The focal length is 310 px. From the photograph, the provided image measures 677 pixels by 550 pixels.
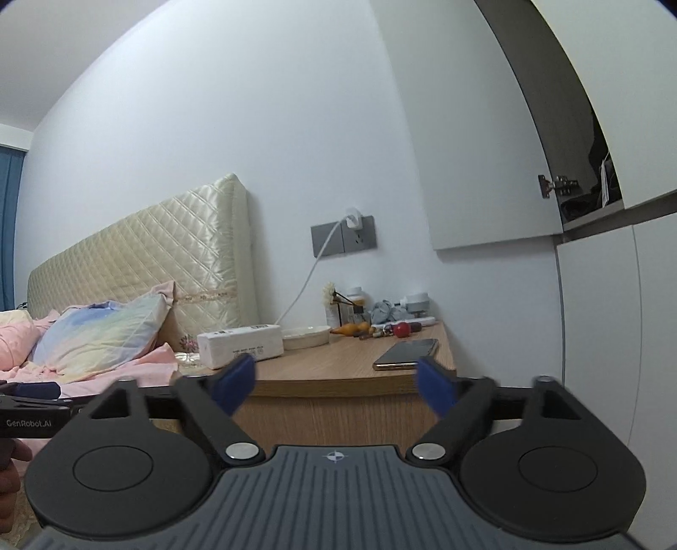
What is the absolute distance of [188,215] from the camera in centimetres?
85.4

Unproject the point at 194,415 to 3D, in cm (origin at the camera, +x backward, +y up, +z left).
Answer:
(-6.8, -3.3, 3.4)

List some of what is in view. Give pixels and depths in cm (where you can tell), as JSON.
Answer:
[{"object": "phone", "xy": [407, 349]}, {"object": "tissue pack", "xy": [240, 342], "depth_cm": 51.2}]

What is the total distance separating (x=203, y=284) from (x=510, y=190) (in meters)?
0.842

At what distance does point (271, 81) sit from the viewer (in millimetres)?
902

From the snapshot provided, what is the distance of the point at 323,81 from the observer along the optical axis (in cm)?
85.1

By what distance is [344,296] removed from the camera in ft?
2.606

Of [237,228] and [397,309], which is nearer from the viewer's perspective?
[397,309]

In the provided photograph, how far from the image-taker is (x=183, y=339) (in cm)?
83.2

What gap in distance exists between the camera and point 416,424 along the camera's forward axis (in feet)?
1.161

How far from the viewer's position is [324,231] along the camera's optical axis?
85.7cm

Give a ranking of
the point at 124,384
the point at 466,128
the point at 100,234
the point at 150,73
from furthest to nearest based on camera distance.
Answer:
the point at 150,73, the point at 100,234, the point at 466,128, the point at 124,384

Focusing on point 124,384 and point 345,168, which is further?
point 345,168

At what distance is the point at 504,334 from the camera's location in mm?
721

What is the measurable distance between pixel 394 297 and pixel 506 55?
31.65 inches

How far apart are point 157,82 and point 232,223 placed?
0.952 metres

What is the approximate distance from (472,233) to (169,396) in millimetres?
770

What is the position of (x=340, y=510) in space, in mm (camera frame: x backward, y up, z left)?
(-41, -36, -1)
